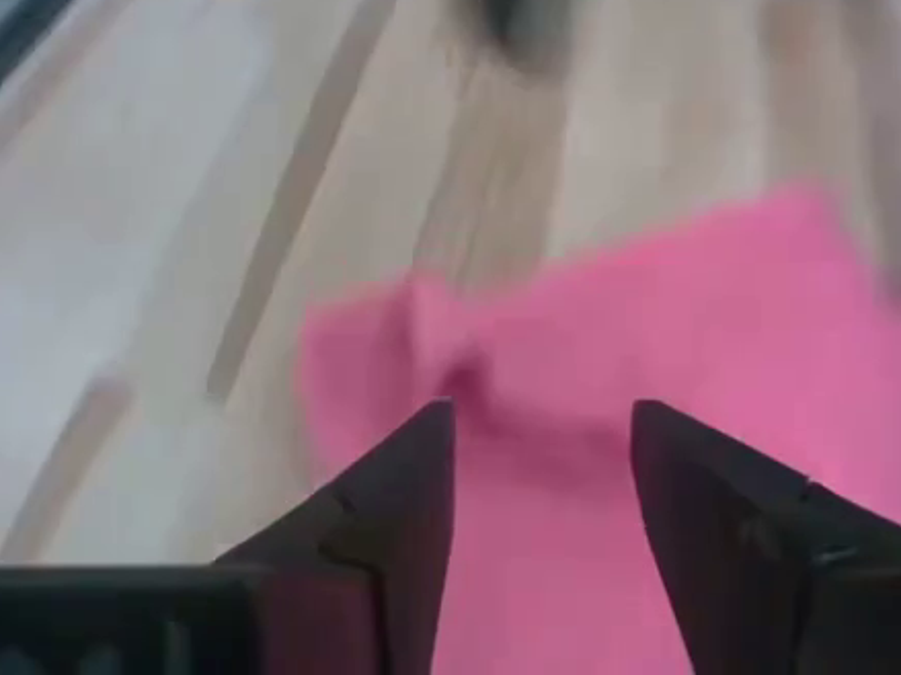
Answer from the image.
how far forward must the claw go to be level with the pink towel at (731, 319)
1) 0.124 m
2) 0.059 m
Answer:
1)
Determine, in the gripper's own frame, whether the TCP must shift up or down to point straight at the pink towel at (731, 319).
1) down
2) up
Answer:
1)
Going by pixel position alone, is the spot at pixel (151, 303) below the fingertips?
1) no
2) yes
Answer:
1)
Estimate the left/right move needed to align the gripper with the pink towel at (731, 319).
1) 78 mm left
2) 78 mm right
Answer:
2)
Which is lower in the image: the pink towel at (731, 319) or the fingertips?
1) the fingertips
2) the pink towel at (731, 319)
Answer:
1)
